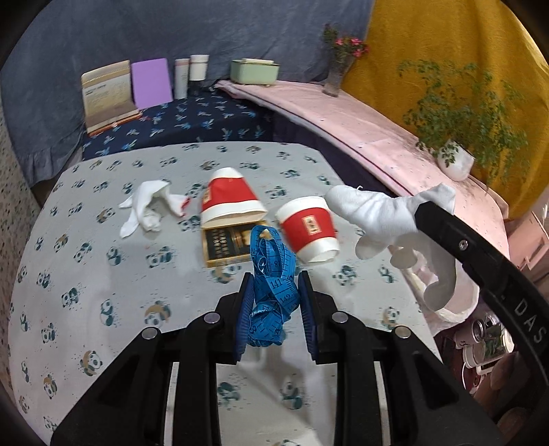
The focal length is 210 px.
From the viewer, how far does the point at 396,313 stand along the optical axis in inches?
9.55

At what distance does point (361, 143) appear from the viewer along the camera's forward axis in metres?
0.508

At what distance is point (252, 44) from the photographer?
28.99 inches

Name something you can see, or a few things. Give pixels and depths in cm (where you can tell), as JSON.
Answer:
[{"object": "dark-and-gold box", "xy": [226, 245], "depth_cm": 26.0}, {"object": "bunched blue measuring tape", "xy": [273, 292], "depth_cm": 10.4}, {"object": "panda-print table", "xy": [86, 274]}]

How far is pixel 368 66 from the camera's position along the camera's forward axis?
2.795 feet

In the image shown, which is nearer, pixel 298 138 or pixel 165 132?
pixel 165 132

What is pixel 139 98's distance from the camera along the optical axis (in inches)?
23.63

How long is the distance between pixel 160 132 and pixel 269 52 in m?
0.732

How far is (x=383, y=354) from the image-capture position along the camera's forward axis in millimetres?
61

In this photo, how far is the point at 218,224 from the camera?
10.76 inches

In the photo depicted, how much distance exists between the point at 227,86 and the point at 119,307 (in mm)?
911

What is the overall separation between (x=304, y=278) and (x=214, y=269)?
6.60 inches

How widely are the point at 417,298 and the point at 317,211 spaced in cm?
21.8

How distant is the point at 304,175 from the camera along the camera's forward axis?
1.372 ft

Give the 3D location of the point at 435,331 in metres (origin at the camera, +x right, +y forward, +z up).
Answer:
(0.312, 0.280, -0.212)

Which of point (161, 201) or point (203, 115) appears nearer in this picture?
point (161, 201)

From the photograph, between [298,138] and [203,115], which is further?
[298,138]

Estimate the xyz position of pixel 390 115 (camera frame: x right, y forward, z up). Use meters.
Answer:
(0.640, 0.933, 0.596)
